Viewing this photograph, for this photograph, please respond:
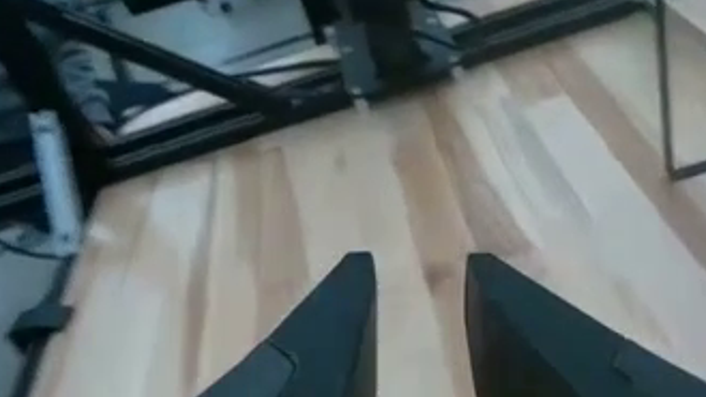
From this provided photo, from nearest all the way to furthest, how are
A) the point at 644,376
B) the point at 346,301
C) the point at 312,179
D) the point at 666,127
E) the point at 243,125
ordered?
the point at 644,376
the point at 346,301
the point at 666,127
the point at 312,179
the point at 243,125

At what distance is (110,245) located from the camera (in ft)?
2.240

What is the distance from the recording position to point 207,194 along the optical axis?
2.314 ft

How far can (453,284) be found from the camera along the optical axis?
0.510 m

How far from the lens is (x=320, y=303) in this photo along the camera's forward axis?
0.287 feet

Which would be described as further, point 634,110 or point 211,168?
point 211,168

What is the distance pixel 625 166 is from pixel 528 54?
221mm

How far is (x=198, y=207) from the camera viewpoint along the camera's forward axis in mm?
691

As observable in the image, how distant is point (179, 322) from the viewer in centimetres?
56.5

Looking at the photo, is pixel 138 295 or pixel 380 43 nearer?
pixel 138 295

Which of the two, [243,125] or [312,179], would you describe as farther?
[243,125]

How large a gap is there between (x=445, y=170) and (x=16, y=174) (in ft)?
1.694

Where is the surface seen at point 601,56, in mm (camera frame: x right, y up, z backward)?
(246, 141, -685)

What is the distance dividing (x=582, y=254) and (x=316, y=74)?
404mm

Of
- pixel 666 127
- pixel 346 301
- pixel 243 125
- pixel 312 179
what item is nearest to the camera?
pixel 346 301

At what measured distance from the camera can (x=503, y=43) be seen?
29.18 inches

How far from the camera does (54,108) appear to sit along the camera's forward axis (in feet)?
2.371

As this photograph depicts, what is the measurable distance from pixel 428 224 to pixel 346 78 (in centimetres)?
24.1

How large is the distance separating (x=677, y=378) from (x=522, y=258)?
1.481 ft

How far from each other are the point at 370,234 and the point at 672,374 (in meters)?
0.513

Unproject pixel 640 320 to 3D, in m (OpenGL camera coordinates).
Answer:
(0.179, -0.076, -0.439)

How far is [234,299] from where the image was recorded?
1.867 feet

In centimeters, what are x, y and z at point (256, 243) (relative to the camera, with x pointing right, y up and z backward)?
(-8.5, -3.9, -61.7)
